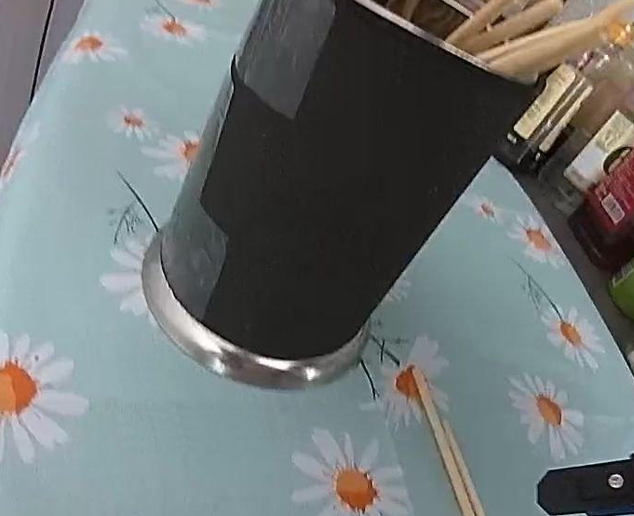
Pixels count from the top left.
distance camera to point (418, 283): 14.1 in.
point (266, 384) depth from viewpoint: 9.9 in.
distance point (39, 487) to point (312, 43): 6.8 in.
point (23, 246) depth: 9.9 in.
point (312, 43) depth value: 6.8 in.
